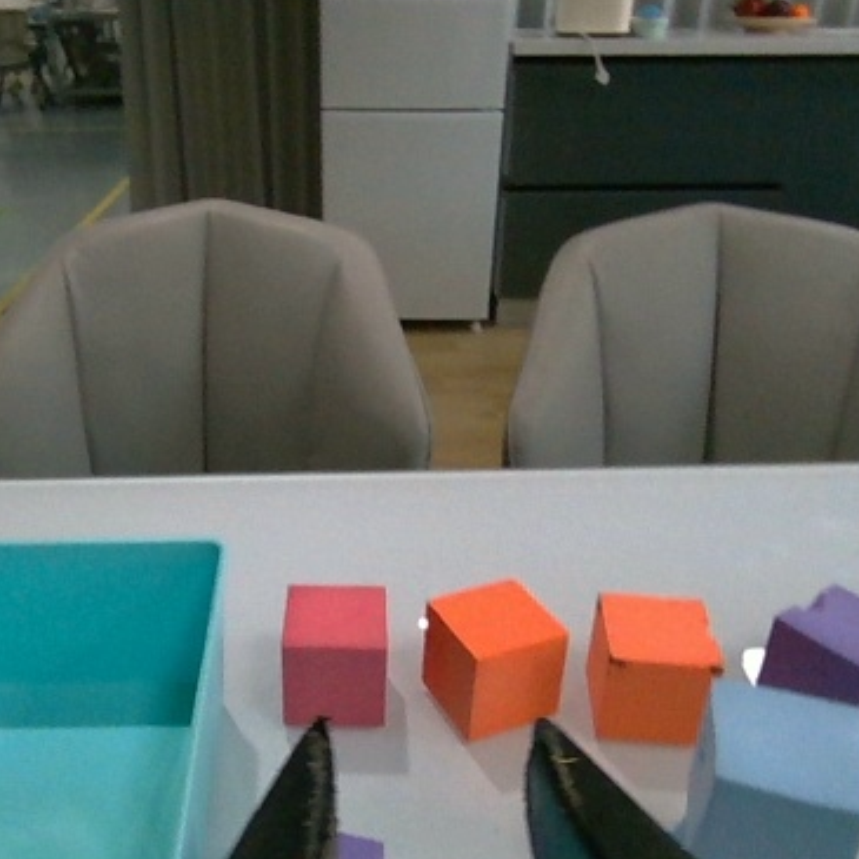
What's the actual width across the block @ (495, 648), in m?
I'd say 0.087 m.
Tell me the distance from the viewpoint to the block @ (495, 648). (Unit: m)
0.504 m.
